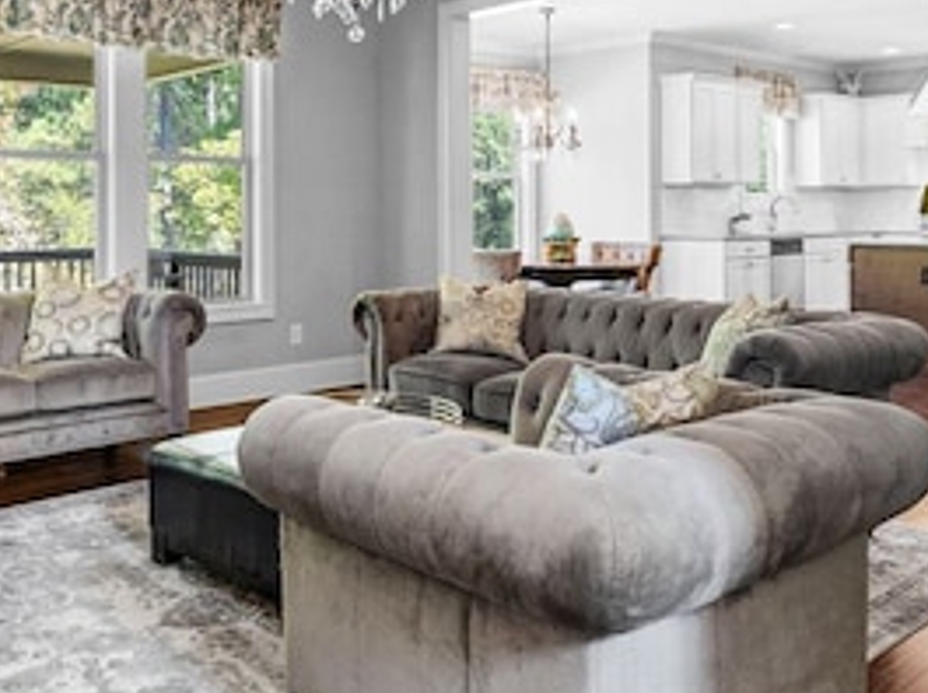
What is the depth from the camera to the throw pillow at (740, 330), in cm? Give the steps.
Edge pixels: (704, 375), (782, 299)
Actual span parallel to the image plane ≈ 38.8 cm
Apparent span = sqrt((782 - 704)^2 + (375 - 299)^2) = 109 px
Focal length ≈ 1040 px
Depth = focal length * actual span / apparent span = 1040 * 38.8 / 109 = 370.2 cm
